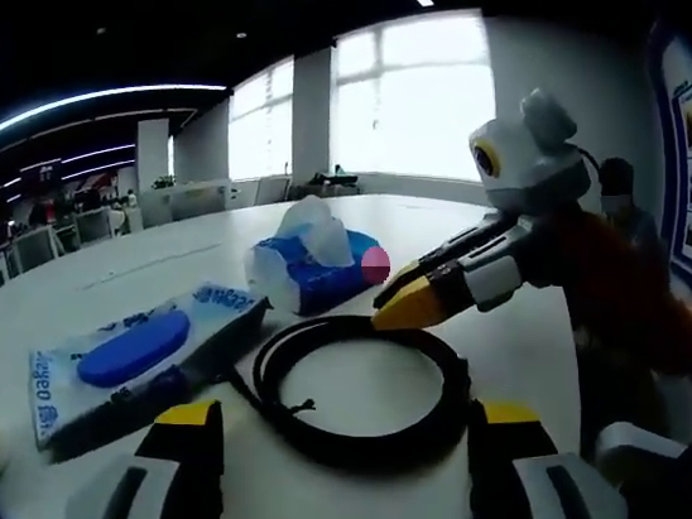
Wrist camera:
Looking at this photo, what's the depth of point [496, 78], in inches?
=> 60.5 inches.
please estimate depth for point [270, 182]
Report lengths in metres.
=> 2.781 metres.
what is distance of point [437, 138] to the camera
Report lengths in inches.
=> 82.3 inches.
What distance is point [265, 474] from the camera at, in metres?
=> 0.090 metres.
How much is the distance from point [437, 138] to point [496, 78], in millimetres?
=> 797 millimetres.
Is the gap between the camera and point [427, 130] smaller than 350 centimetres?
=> Yes.
